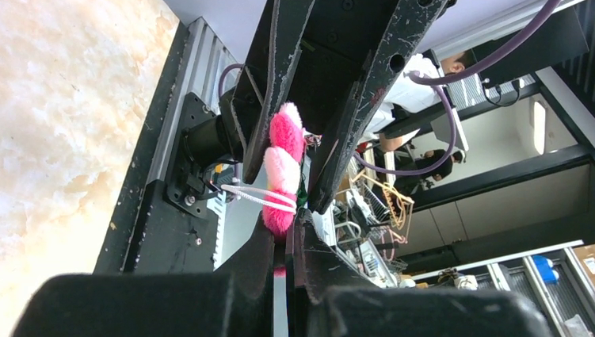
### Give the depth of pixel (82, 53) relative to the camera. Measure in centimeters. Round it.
37 cm.

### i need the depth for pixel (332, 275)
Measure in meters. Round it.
0.08 m.

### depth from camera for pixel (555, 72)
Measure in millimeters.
4061 mm.

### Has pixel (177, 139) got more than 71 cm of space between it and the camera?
No.

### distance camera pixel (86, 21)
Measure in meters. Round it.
0.39 m.

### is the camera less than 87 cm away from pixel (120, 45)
Yes.

